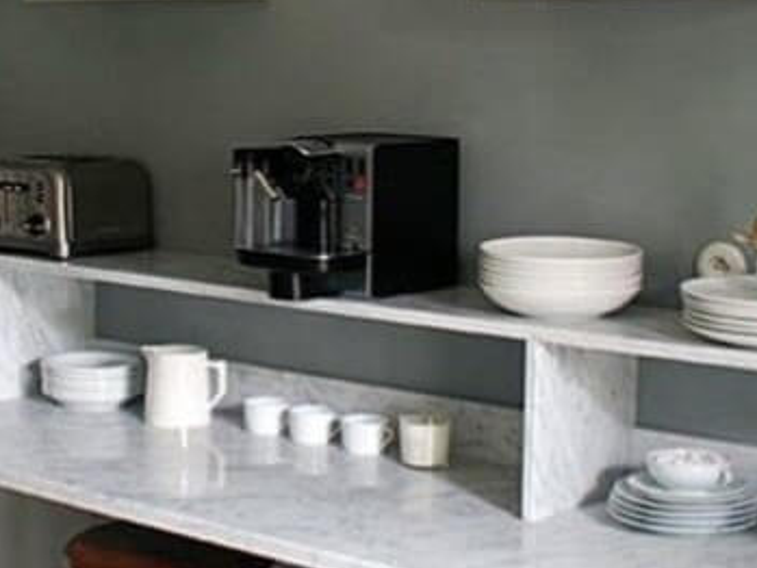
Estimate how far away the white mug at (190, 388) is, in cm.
337.3
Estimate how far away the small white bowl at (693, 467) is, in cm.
267.6
